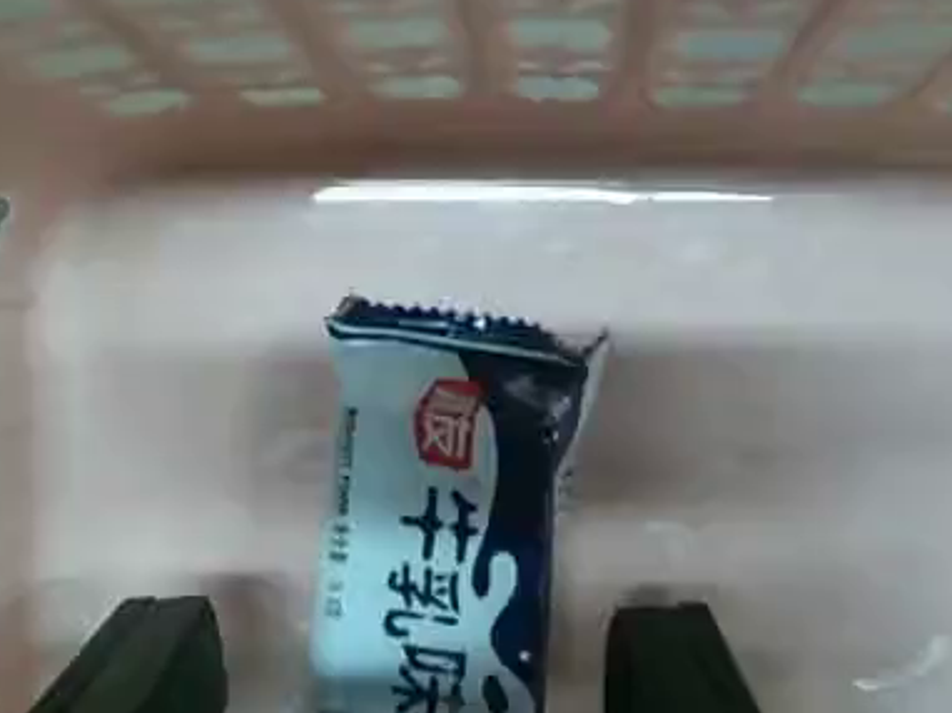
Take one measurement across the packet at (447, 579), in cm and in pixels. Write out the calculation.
True size ≈ 3.9 cm
Edge pixels: (320, 564), (552, 592)
Apparent size = sqrt((552 - 320)^2 + (592 - 564)^2) = 234 px
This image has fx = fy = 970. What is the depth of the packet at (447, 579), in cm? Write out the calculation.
Depth = focal length * true size / apparent size = 970 * 3.9 / 234 = 16.2 cm
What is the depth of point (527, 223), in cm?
17.4
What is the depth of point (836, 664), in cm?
17.7
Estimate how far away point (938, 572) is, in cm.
17.5
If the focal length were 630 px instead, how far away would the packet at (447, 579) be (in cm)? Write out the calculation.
Depth = focal length * true size / apparent size = 630 * 3.9 / 234 = 10.5 cm
